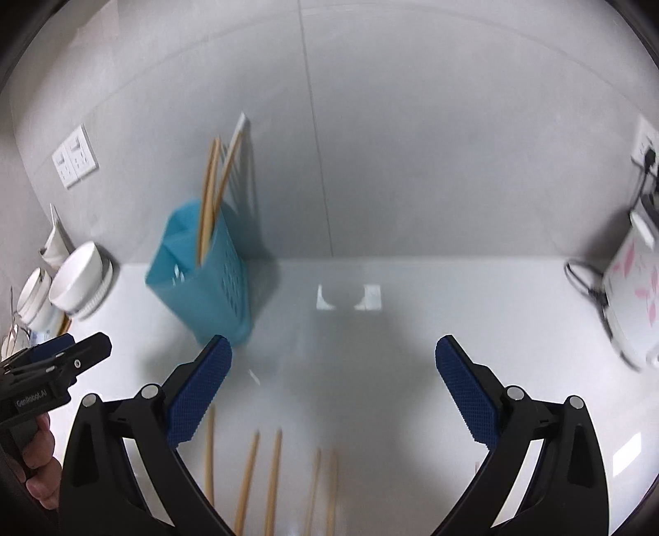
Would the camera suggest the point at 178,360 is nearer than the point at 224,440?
No

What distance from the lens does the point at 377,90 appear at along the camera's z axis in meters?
0.210

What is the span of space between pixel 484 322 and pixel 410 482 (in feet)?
0.714

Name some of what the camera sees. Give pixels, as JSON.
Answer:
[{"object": "white appliance", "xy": [634, 288]}]

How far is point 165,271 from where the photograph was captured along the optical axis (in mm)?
258

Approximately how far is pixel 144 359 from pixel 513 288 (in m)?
0.568

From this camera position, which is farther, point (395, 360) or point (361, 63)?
point (395, 360)

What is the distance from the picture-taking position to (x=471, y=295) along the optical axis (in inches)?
12.65

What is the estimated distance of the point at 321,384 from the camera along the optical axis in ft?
0.877

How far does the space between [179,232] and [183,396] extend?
306 millimetres

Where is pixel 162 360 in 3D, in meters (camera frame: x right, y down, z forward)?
(-0.246, 0.128, 0.291)

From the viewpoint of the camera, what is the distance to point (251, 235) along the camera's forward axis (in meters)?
0.368

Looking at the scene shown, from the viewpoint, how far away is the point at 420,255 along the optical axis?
1.218 feet

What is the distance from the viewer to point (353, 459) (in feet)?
0.671

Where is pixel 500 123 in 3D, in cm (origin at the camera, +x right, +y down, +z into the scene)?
(19.0, -17.0, 20.9)

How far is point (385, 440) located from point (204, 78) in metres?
0.437

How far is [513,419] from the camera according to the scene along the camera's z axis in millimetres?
51
